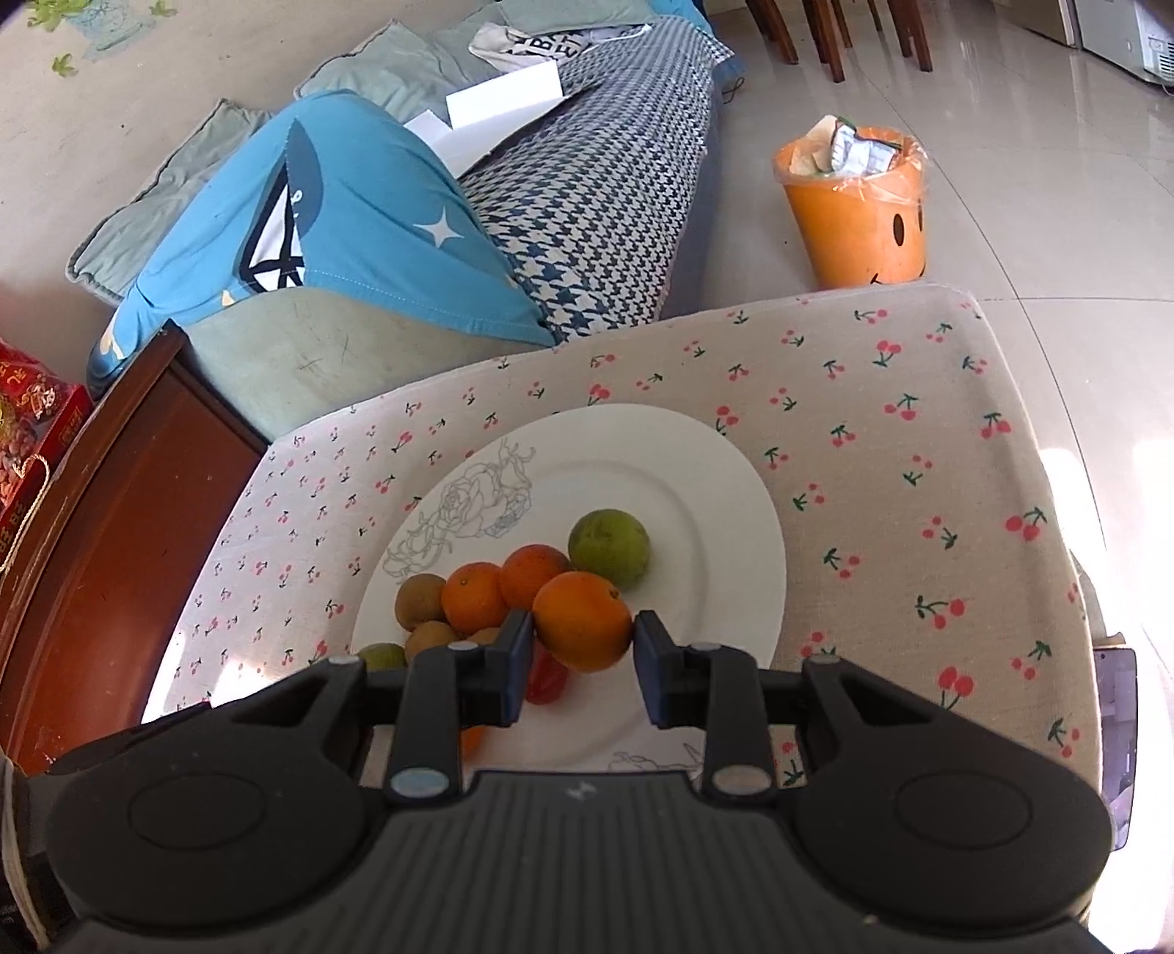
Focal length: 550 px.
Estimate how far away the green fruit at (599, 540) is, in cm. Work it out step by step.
Physical span ≈ 3.1 cm
Opposite edges: (573, 528), (648, 562)
Span in the image = sqrt((648 - 573)^2 + (562 - 528)^2) = 82 px
Depth = focal length * physical span / span in the image = 550 * 3.1 / 82 = 20.8 cm
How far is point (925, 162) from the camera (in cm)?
45.9
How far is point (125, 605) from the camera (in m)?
0.347
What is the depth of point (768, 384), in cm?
24.8
